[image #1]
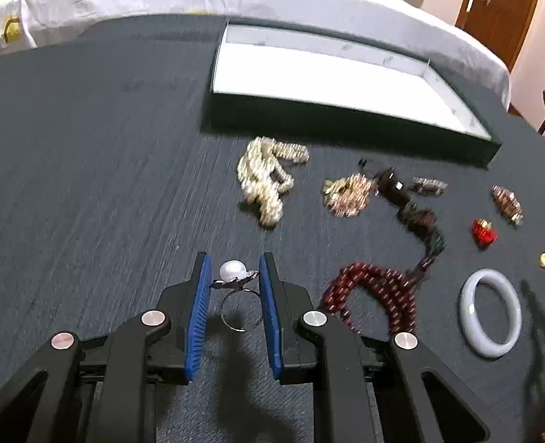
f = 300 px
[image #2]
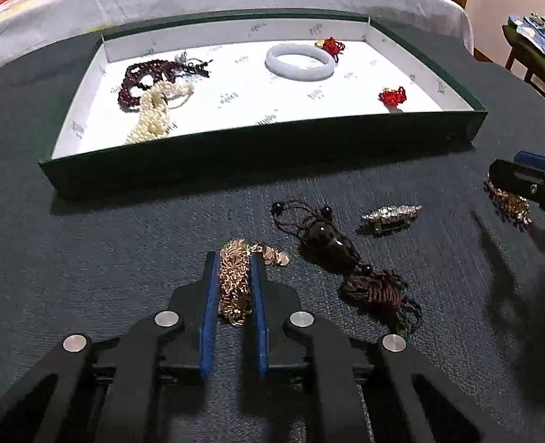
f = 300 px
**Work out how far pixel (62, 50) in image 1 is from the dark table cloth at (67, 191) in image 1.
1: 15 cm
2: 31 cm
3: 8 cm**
2

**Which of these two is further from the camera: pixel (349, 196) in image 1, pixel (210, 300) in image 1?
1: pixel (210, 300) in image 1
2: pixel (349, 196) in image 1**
2

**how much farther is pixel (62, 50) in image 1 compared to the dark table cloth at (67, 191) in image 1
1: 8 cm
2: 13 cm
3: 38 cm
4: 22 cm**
2

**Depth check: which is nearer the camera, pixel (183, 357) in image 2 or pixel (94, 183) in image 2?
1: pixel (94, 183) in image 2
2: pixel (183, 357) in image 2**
2

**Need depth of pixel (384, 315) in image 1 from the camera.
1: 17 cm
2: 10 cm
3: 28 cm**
1

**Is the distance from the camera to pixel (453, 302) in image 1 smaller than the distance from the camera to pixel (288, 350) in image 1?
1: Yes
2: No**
2

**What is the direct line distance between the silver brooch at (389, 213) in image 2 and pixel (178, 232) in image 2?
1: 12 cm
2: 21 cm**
1

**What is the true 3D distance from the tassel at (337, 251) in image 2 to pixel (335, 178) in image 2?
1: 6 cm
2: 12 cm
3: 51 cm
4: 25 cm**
1

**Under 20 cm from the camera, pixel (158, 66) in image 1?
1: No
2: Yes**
1

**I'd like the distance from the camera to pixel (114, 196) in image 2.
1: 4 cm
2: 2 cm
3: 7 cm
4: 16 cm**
4

